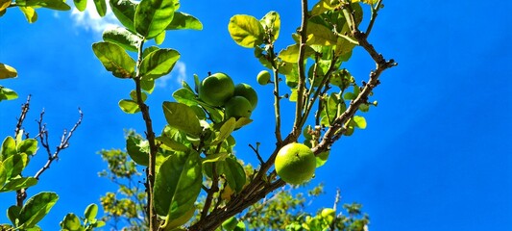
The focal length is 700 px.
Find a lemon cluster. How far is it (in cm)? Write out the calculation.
Pixel: (229, 95)
Edges: (201, 83), (255, 108)
Size in the image = sqrt((255 - 201)^2 + (108 - 83)^2) = 60 px
Actual size: about 7.6 cm
Distance from the camera = focal length * actual size / size in the image = 700 * 7.6 / 60 = 88.7 cm
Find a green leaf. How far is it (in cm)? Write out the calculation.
Pixel: (178, 184)
Edges: (166, 218), (190, 150)
Size in the image = sqrt((190 - 166)^2 + (218 - 150)^2) = 72 px
Actual size: about 7.6 cm
Distance from the camera = focal length * actual size / size in the image = 700 * 7.6 / 72 = 73.9 cm
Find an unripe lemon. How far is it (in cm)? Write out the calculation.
Pixel: (295, 164)
Edges: (288, 144), (302, 183)
Size in the image = sqrt((302 - 288)^2 + (183 - 144)^2) = 41 px
Actual size: about 4.7 cm
Distance from the camera = focal length * actual size / size in the image = 700 * 4.7 / 41 = 80.2 cm
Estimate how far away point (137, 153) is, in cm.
88.4
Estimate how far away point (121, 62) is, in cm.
74.8
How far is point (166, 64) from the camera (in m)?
0.758
